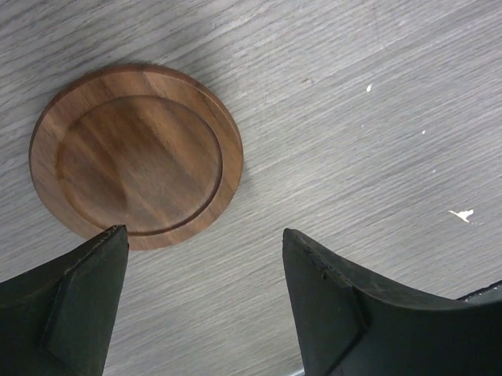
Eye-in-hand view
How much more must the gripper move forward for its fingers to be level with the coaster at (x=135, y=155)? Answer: about 24 millimetres
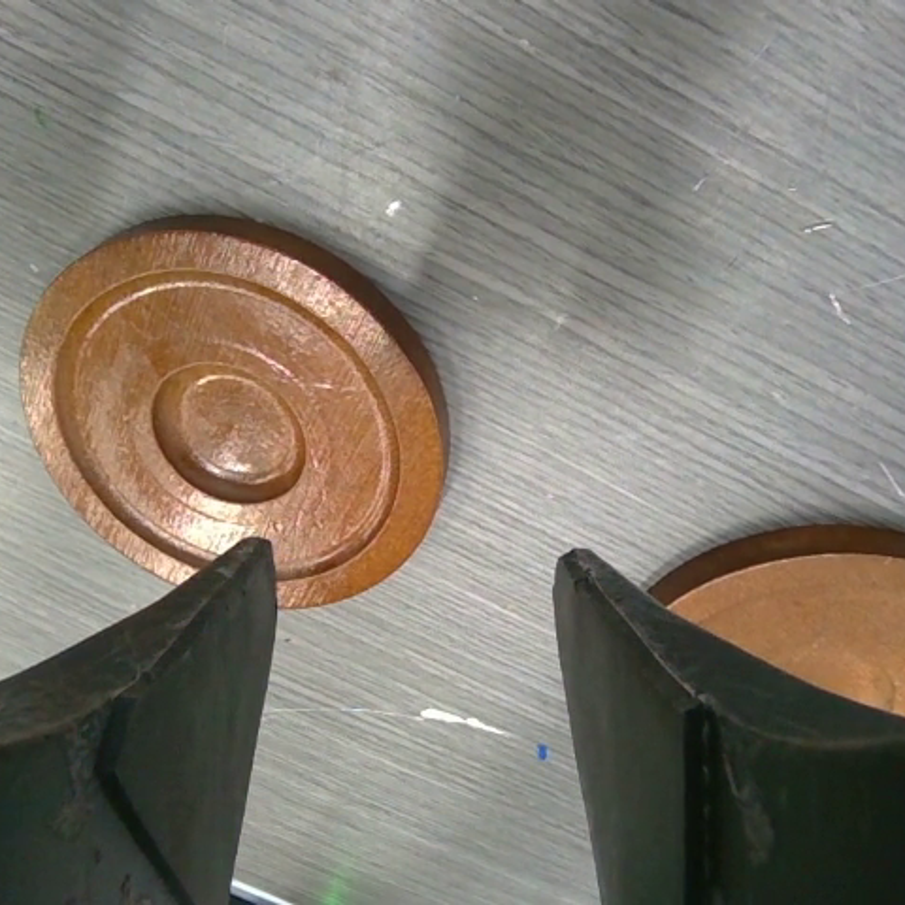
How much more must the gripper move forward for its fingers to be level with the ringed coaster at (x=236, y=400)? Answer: about 59 millimetres
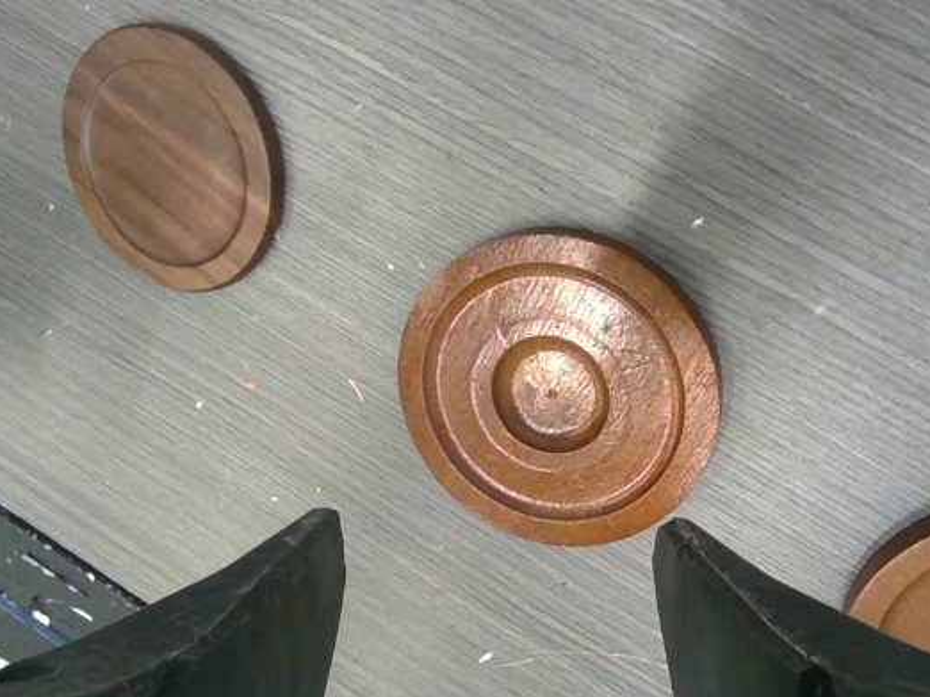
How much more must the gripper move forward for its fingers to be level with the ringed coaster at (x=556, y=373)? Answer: about 97 millimetres
